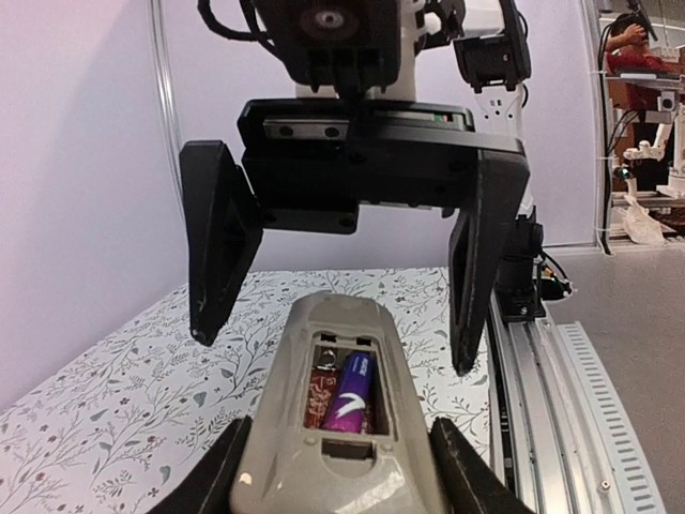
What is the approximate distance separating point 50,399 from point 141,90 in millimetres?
735

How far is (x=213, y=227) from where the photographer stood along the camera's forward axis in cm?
13.2

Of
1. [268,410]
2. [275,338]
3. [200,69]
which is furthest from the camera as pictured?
[200,69]

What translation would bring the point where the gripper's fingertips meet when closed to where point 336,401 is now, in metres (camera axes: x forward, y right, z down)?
(0.002, -0.001, -0.010)

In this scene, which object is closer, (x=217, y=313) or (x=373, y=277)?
(x=217, y=313)

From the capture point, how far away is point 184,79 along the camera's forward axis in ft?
2.731

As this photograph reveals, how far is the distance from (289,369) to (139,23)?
1029mm

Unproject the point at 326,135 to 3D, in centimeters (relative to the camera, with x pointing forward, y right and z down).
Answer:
(14.6, -0.5, -4.8)

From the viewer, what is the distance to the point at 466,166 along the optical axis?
0.440ft

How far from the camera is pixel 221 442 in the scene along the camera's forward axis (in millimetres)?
78

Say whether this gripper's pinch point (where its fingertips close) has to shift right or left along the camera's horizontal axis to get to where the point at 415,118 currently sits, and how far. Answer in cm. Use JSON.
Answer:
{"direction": "right", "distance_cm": 3.0}

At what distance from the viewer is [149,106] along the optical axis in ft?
2.634

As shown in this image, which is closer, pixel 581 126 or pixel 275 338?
pixel 275 338

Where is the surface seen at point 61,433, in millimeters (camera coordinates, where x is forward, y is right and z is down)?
(357, -381, 248)

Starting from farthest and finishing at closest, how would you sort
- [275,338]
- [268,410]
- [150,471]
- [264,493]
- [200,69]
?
[200,69]
[275,338]
[150,471]
[268,410]
[264,493]

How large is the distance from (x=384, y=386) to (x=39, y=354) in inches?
27.74

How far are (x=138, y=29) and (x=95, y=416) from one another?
89.3cm

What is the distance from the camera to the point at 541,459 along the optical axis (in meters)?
0.261

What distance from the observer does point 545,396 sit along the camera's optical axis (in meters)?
0.339

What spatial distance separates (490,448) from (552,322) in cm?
24.6

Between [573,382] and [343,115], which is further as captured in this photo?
[573,382]

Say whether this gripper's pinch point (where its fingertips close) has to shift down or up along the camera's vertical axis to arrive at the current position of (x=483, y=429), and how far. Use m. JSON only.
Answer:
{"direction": "down", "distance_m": 0.127}

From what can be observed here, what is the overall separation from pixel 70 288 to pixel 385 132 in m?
0.721

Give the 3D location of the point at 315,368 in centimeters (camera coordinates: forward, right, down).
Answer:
(11.7, -0.8, 3.9)

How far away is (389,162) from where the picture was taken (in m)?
0.141

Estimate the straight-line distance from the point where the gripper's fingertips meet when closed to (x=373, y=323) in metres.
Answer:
0.050

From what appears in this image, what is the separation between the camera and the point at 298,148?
6.15 inches
